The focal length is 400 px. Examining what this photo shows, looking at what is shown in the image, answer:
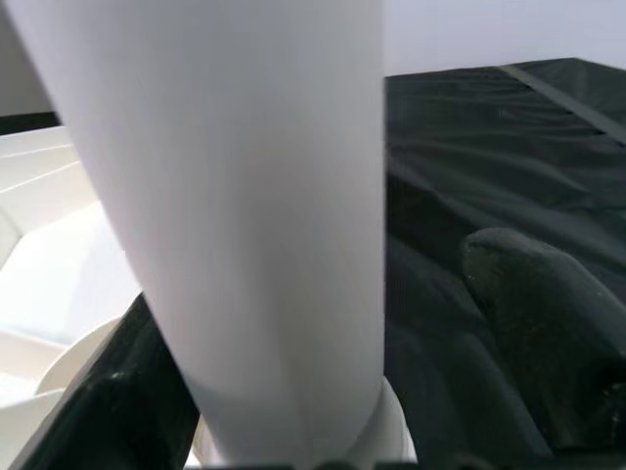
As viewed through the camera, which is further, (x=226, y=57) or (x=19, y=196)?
(x=19, y=196)

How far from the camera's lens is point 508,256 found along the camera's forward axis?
0.266 ft

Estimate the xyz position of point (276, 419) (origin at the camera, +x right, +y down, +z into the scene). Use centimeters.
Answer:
(-0.6, 3.1, 6.4)

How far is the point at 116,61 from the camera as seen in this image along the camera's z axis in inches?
1.86

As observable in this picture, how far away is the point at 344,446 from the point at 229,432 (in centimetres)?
2.1

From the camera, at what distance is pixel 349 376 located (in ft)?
0.215

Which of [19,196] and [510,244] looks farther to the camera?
[19,196]

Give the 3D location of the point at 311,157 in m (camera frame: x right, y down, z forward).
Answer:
(0.000, -0.009, 0.050)

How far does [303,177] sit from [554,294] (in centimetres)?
4.9

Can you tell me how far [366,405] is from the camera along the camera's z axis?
73 millimetres

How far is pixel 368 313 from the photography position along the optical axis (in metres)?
0.065

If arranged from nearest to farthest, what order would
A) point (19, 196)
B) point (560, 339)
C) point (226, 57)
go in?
point (226, 57)
point (560, 339)
point (19, 196)

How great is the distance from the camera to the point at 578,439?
0.197 ft

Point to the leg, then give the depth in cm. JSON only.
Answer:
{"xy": [254, 215], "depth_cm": 5.3}

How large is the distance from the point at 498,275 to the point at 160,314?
0.064 meters

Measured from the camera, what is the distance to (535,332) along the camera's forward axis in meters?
0.068

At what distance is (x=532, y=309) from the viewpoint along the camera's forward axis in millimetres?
70
